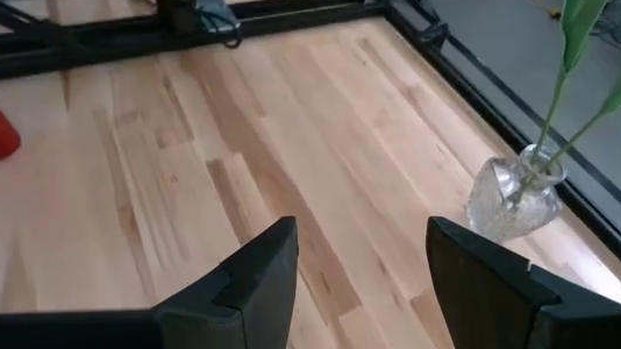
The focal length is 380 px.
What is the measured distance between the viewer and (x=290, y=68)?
0.587m

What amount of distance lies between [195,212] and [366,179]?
206 mm

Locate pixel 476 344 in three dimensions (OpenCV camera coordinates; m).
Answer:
(0.035, 0.036, 0.077)

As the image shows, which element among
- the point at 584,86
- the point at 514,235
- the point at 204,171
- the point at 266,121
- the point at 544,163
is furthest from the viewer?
the point at 584,86

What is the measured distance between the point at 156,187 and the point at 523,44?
2.668 metres

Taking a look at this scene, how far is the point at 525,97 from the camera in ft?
6.762

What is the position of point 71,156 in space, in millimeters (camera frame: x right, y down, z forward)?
(-275, -21, 451)

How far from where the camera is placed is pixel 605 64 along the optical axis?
92.92 inches

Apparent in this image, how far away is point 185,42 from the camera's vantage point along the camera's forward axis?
1.905 feet

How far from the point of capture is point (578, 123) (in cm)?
197.8

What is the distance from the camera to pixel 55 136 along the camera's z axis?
0.466m

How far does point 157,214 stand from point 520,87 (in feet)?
7.409

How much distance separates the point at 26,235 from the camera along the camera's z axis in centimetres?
39.0

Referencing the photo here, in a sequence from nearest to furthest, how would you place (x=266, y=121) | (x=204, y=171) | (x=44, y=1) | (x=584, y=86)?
(x=204, y=171)
(x=266, y=121)
(x=44, y=1)
(x=584, y=86)

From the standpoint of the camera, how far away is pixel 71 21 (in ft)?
1.937

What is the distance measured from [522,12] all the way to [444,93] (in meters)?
2.693

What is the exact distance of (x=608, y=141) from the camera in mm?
1921

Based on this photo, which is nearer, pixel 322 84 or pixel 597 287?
pixel 597 287

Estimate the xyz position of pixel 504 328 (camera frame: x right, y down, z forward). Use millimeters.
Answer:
(35, 28, 66)

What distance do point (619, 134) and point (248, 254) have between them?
2.567 metres

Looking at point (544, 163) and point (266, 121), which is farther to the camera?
point (266, 121)

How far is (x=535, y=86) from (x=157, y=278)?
93.75 inches
